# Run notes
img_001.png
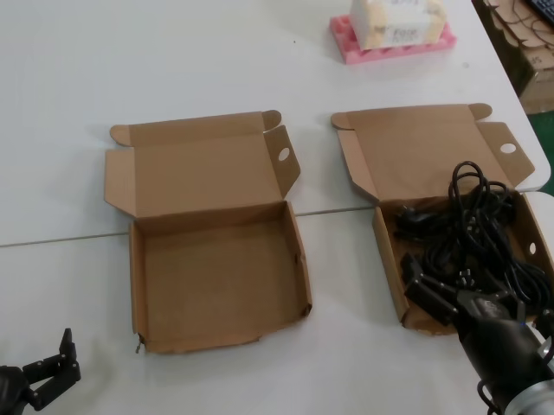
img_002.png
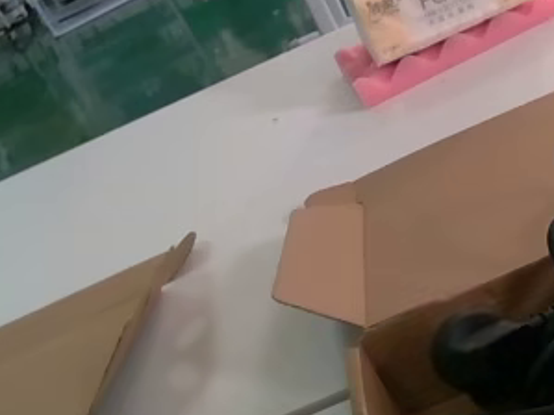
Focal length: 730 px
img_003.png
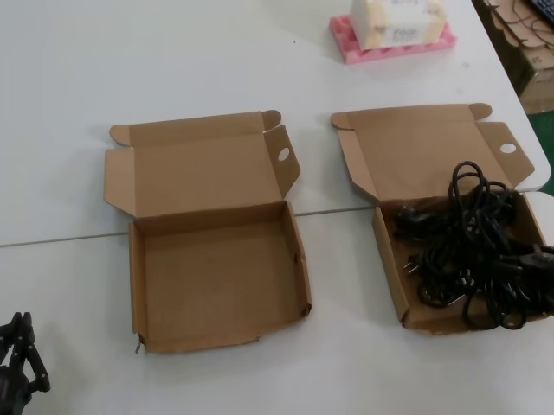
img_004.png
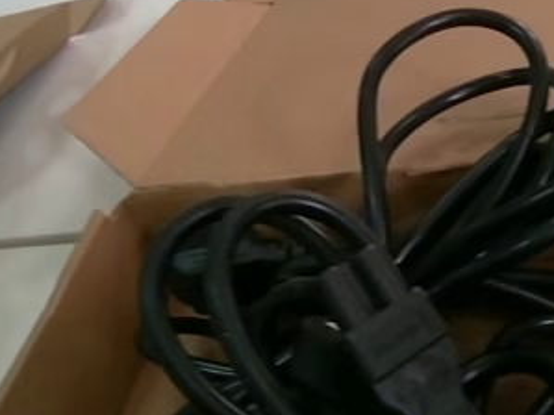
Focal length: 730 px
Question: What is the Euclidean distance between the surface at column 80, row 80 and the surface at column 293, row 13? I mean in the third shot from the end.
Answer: 1457 millimetres

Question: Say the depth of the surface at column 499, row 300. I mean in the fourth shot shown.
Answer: 238 millimetres

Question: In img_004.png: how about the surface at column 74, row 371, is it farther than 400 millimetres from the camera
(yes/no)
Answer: no

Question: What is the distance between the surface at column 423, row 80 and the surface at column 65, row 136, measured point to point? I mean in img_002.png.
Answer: 3257 millimetres

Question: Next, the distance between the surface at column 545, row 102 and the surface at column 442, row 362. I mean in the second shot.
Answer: 267 millimetres

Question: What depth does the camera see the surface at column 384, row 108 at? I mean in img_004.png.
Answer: 292 millimetres

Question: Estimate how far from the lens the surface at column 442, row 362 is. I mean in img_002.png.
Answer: 309 millimetres

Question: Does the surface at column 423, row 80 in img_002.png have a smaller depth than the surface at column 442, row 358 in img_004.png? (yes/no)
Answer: no

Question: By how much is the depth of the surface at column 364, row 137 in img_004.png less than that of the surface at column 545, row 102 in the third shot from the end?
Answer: 270 millimetres

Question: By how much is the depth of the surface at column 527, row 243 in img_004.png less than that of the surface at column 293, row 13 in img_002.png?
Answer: 3560 millimetres

